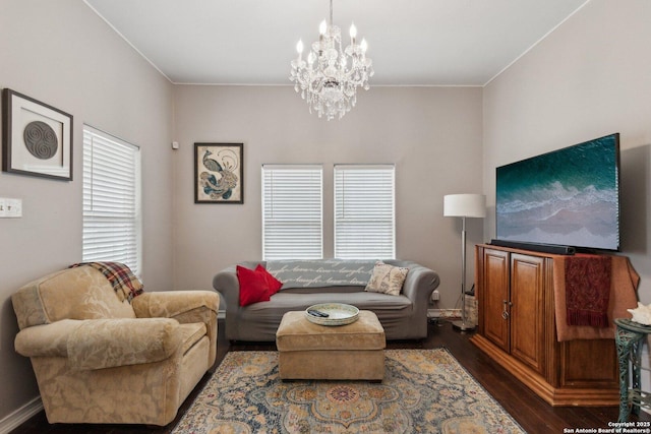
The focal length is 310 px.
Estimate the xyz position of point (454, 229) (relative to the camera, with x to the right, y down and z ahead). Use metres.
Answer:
(1.70, 0.16, 4.11)

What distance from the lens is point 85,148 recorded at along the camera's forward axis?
103 inches

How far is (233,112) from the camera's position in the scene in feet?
13.3

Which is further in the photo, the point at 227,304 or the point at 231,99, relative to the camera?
the point at 231,99

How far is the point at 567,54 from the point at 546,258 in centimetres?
186

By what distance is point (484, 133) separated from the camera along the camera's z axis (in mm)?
4102

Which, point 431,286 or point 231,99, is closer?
point 431,286

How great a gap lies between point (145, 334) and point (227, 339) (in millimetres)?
1689

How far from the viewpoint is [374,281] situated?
3.60 metres

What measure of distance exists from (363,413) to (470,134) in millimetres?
3575

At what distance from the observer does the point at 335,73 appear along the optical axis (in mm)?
2271

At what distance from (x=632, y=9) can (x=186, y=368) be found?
3.94 m

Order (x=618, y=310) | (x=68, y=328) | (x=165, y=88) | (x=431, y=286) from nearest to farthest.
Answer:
1. (x=68, y=328)
2. (x=618, y=310)
3. (x=431, y=286)
4. (x=165, y=88)

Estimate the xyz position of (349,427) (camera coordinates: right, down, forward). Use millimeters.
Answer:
(148, 1304, 1926)

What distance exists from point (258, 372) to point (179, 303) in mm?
874

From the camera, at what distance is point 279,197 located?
13.5ft

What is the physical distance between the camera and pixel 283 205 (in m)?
4.12

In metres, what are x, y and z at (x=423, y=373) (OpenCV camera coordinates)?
(0.82, 1.31, 2.59)

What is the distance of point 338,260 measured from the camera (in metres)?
3.92

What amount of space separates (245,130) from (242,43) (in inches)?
45.2

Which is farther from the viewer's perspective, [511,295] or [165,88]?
[165,88]

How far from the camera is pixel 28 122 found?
2.02m

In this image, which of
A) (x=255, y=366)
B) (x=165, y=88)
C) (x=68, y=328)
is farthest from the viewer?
(x=165, y=88)
